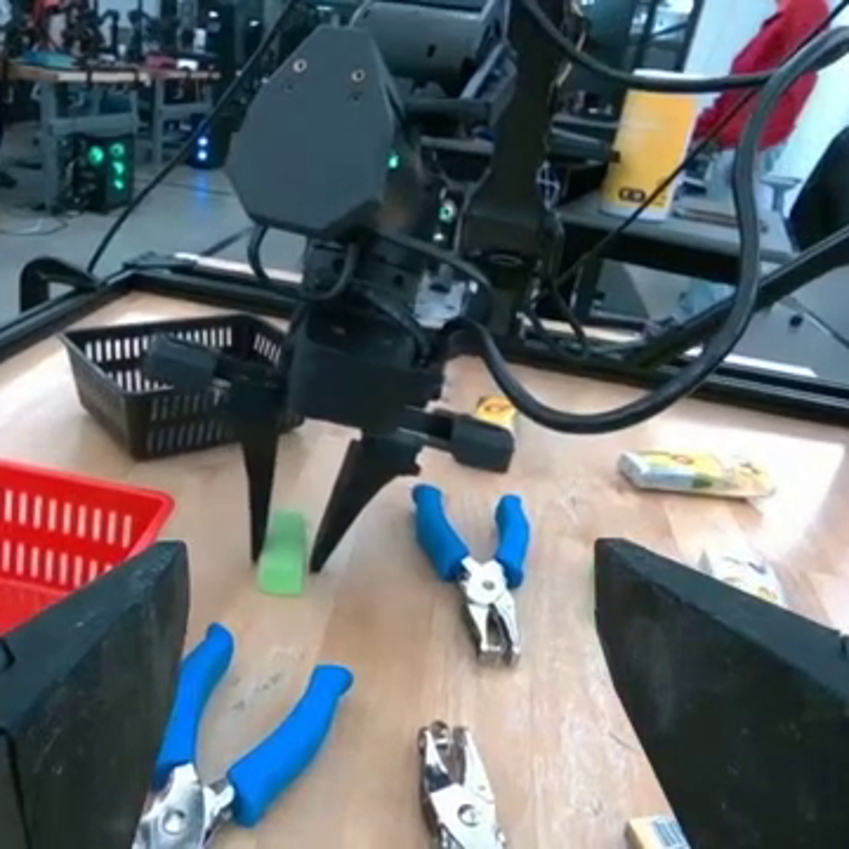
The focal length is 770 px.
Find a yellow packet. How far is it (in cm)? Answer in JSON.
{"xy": [696, 472], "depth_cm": 51.3}
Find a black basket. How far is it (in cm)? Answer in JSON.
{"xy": [168, 423], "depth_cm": 46.3}
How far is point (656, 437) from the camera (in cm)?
60.5
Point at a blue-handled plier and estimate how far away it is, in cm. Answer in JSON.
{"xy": [491, 576], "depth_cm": 37.5}
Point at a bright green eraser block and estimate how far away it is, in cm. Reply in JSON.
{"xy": [284, 557], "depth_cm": 38.2}
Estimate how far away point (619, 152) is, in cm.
120.1
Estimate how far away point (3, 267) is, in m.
3.64
